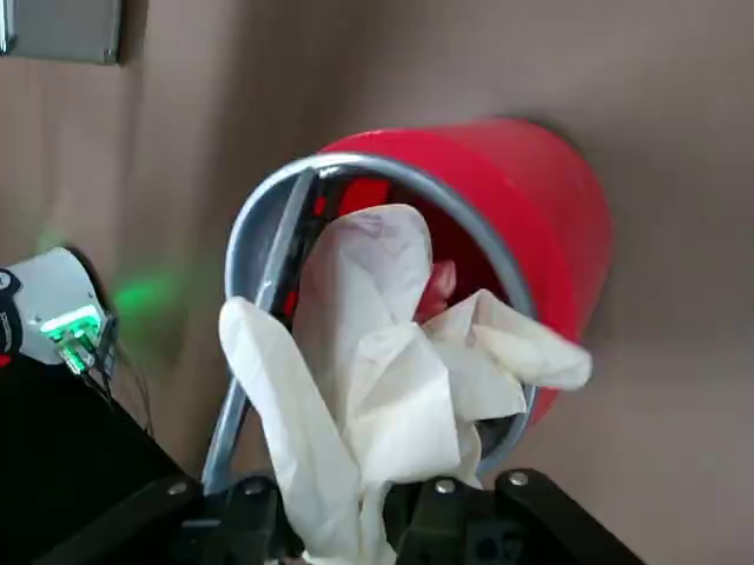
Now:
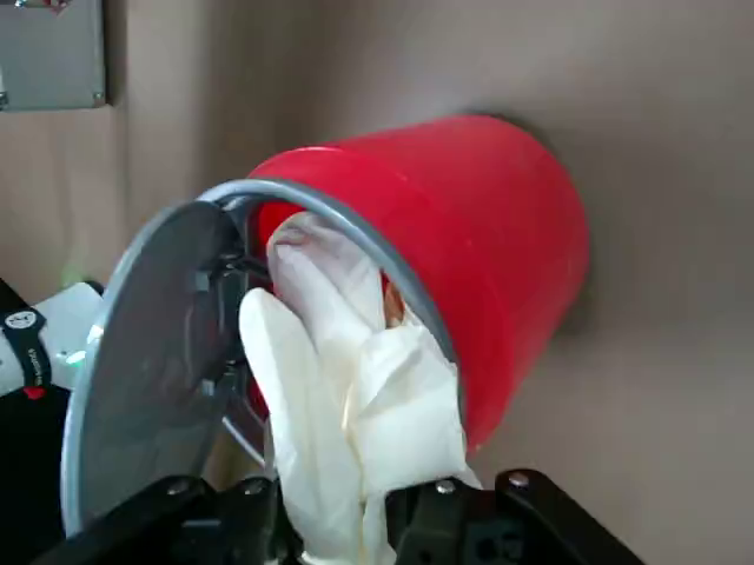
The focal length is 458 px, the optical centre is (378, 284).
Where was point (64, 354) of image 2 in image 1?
[38, 321]
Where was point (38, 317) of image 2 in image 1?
[13, 279]
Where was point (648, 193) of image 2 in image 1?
[673, 201]
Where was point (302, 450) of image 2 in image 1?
moved
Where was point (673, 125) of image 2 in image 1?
[705, 139]
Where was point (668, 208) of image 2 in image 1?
[690, 217]
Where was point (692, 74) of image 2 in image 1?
[729, 94]
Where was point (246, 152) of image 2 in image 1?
[269, 127]
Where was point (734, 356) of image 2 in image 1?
[735, 358]
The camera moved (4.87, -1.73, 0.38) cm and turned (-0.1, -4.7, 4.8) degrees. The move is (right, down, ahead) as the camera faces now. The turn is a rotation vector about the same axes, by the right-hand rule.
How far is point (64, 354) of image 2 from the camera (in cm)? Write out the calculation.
In image 1: (38, 321)
Lens distortion: small
Corrected for the turn = (38, 321) rotated by (0.1, 4.7, -4.8) degrees = (97, 343)
Parallax in x = 97 - 64 = 33 px
Pixels from centre = 97 - 378 = -281 px
Depth = (focal length * move right - pixels from centre * move ahead) / parallax = (458 * 4.87 - (-281) * 0.38) / 33 = (2230.46 - (-106.78)) / 33 = 2337.24 / 33 = 70.8 cm
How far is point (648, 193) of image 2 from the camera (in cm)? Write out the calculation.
In image 1: (673, 201)
Lens distortion: small
Corrected for the turn = (673, 201) rotated by (0.1, 4.7, -4.8) degrees = (721, 168)
Parallax in x = 721 - 648 = 73 px
Pixels from centre = 721 - 378 = 343 px
Depth = (focal length * move right - pixels from centre * move ahead) / parallax = (458 * 4.87 - 343 * 0.38) / 73 = (2230.46 - 130.34) / 73 = 2100.12 / 73 = 28.8 cm
